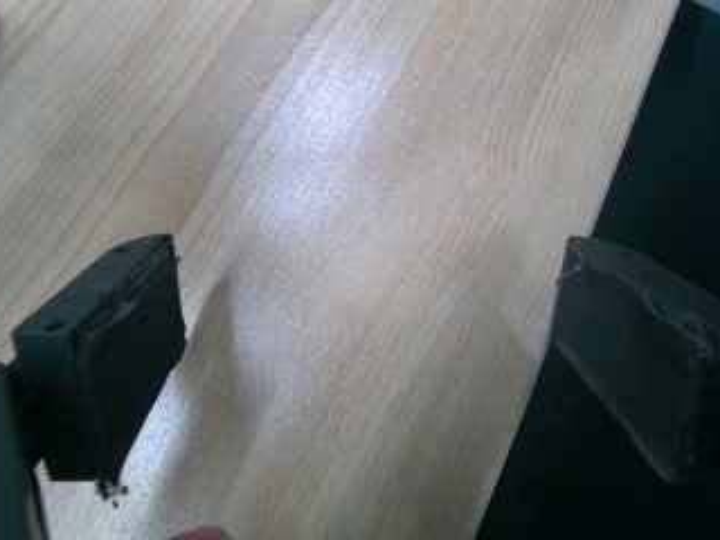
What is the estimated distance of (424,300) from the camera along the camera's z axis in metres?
0.112

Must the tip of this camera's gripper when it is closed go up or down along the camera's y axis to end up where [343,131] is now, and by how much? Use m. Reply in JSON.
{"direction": "up", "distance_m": 0.042}

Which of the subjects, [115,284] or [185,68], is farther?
[185,68]

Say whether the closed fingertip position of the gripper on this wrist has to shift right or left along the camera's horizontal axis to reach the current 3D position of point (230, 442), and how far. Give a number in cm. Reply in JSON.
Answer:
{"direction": "left", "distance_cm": 3.2}

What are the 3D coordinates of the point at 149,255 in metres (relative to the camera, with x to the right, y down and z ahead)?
(-0.038, -0.003, 0.086)

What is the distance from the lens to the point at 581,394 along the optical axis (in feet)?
0.345

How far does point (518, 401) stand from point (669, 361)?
39 millimetres

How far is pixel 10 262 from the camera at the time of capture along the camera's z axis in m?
0.112

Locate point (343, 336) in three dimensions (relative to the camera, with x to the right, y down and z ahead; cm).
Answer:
(-0.4, 1.5, 10.9)

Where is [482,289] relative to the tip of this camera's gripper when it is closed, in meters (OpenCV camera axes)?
(0.023, -0.002, 0.000)

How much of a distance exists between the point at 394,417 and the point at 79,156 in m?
0.101

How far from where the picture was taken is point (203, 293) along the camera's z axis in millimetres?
111

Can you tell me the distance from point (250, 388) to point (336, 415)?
19 millimetres

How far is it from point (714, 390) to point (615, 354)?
1.6 centimetres

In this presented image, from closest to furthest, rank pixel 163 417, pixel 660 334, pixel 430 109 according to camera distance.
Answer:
1. pixel 660 334
2. pixel 163 417
3. pixel 430 109

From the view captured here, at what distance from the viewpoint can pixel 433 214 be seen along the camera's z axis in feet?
0.388

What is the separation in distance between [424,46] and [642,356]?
0.096m

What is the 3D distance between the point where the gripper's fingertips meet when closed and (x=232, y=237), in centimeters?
3.8

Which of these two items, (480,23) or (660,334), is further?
(480,23)

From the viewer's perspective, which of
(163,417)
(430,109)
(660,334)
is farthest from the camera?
(430,109)

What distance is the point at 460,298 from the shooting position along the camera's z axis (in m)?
0.112

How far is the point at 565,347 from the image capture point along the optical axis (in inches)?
4.11

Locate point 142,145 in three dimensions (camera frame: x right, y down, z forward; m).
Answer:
(-0.056, -0.032, 0.122)

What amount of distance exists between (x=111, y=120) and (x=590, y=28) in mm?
132

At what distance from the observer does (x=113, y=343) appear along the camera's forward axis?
7.0 centimetres

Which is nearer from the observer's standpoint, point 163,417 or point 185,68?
point 163,417

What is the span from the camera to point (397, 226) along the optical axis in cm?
11.7
